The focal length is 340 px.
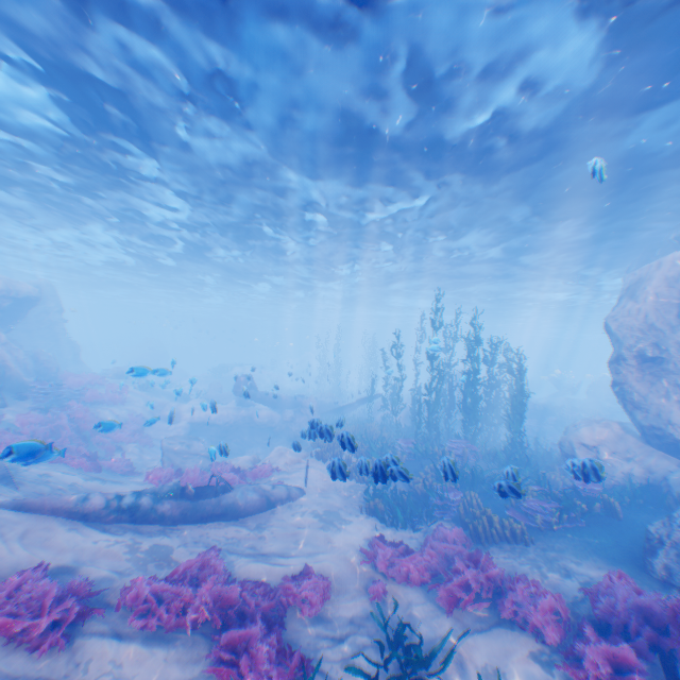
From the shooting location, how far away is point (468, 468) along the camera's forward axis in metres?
12.5

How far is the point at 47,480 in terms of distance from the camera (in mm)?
9453

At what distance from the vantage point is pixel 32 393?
16891mm

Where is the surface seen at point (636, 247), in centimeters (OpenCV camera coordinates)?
(1741, -545, 1994)

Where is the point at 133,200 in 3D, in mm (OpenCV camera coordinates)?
(-11026, -7455, 18141)

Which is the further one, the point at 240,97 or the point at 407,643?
the point at 240,97

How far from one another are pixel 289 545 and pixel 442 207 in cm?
1548

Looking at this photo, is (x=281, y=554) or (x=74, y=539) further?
(x=281, y=554)

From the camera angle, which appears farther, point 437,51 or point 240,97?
point 240,97

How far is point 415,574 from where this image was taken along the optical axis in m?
7.84

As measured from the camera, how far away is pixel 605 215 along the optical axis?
1620cm

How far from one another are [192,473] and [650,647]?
12421 mm

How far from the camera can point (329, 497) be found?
1262 centimetres

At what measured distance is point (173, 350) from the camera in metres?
61.5

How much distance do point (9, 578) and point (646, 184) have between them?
70.7 feet

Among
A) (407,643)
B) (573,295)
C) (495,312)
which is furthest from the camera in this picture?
(495,312)

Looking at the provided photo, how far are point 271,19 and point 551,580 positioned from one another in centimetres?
1398

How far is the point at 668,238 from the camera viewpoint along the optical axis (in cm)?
1666

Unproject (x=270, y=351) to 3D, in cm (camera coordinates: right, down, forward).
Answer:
(-1410, 226, 6888)

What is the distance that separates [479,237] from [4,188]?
25.9 m

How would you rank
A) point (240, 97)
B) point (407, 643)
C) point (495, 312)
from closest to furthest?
point (407, 643)
point (240, 97)
point (495, 312)

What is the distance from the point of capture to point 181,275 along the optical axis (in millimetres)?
36875

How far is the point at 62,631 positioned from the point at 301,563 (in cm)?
486
